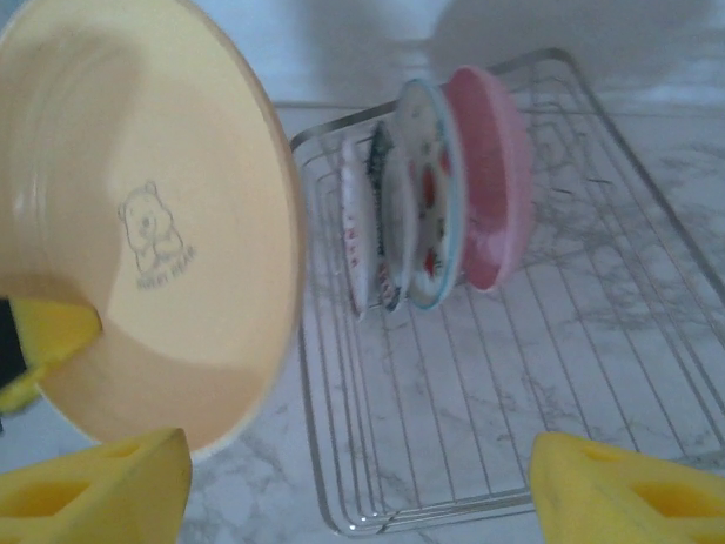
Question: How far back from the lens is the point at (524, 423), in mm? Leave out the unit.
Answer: 416

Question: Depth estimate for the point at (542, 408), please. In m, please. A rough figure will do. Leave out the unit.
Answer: 0.42

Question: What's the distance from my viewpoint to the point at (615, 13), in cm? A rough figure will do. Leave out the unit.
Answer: 44

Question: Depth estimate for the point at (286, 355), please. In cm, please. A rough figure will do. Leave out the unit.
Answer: 16

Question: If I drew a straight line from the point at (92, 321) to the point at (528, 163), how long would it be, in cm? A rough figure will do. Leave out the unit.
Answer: 30

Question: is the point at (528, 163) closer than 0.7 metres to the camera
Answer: Yes

